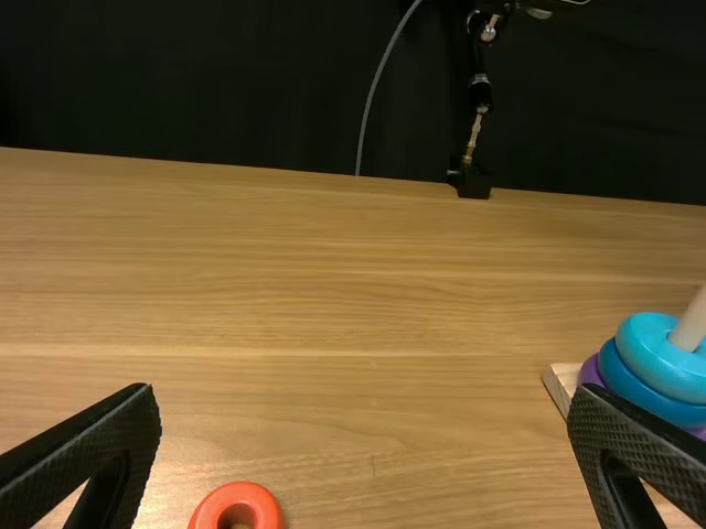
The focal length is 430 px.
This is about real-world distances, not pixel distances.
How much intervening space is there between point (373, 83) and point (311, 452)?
518 millimetres

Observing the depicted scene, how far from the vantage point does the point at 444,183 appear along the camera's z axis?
64.4 cm

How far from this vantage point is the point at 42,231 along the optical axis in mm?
394

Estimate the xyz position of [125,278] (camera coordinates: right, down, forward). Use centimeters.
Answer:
(-19.2, 1.3, 35.6)

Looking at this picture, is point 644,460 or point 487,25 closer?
point 644,460

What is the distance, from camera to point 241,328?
326 millimetres

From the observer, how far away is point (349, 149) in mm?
659

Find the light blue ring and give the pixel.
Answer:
(659, 358)

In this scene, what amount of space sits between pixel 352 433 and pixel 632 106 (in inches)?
29.01

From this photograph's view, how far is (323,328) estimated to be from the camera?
13.33 inches

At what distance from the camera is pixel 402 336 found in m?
0.343

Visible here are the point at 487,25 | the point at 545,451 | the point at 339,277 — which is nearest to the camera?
the point at 545,451

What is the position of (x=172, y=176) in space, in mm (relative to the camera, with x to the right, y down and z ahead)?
(-228, -106, 533)

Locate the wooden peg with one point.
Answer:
[693, 320]

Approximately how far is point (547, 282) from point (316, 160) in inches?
15.09

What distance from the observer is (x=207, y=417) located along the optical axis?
25.7cm

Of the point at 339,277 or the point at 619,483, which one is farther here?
the point at 339,277

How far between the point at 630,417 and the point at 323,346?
264 mm

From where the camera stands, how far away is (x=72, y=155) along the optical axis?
545 millimetres
